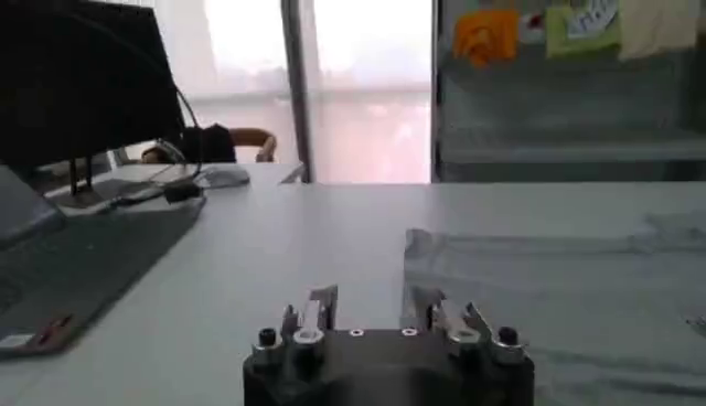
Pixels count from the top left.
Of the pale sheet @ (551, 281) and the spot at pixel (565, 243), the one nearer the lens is the pale sheet @ (551, 281).
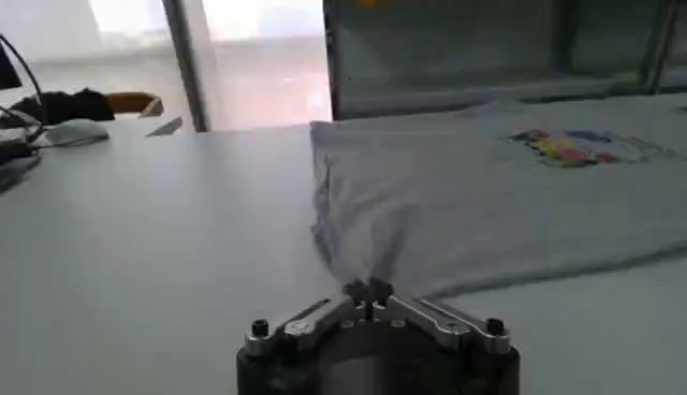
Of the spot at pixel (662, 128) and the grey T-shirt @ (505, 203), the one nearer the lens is the grey T-shirt @ (505, 203).
